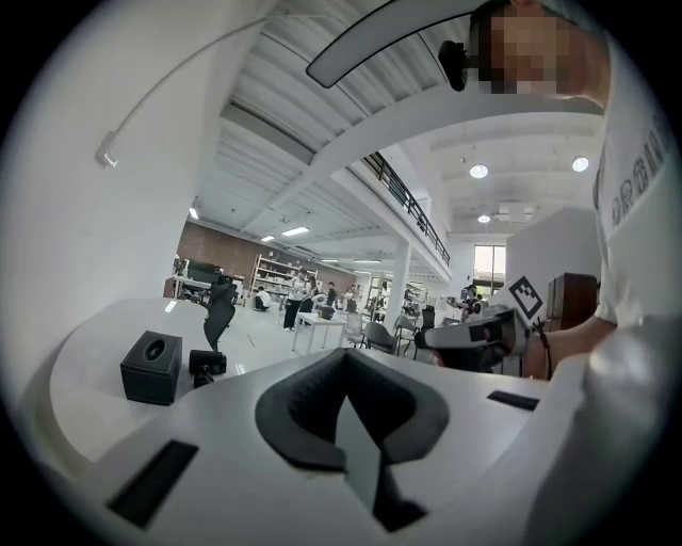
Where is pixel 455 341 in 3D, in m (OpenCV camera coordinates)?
(0.136, 0.083, 0.158)

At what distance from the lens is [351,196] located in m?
2.035

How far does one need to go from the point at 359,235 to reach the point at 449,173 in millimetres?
4107

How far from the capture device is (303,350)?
2.875 m

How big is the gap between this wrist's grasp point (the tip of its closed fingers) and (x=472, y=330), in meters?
0.157

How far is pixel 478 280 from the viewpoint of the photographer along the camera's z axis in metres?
5.776

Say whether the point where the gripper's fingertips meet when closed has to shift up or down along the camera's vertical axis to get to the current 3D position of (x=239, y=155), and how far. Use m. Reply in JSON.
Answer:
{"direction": "up", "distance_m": 1.699}

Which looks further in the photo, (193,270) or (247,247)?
(247,247)

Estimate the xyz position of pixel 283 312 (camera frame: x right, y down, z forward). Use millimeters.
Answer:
(-1895, 1374, 5077)

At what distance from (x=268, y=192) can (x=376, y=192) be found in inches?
79.72

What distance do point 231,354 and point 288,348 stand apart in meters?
1.068

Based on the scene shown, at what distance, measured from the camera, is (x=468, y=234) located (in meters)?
6.029

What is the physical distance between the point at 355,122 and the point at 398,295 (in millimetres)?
2862

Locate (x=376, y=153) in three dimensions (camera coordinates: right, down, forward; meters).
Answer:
(0.648, -2.167, 2.506)

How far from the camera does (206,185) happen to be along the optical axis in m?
2.581

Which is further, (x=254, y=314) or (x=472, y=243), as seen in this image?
(x=472, y=243)

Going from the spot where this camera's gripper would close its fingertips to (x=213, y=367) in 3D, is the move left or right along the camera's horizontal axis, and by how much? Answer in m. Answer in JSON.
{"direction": "left", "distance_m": 0.388}

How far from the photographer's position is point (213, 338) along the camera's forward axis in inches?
49.62

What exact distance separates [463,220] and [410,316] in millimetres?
5786

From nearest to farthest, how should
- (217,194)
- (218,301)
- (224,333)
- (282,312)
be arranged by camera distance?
(218,301) < (224,333) < (217,194) < (282,312)

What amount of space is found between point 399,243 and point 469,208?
207.12 inches

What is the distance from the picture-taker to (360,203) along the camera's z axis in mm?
2148

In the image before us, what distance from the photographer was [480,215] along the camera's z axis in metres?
5.629

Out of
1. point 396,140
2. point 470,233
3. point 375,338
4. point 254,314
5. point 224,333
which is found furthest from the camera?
point 470,233

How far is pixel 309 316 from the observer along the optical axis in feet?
9.113

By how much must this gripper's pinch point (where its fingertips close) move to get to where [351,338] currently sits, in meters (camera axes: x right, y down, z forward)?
(0.188, 1.263, 2.903)

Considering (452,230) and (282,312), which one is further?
(452,230)
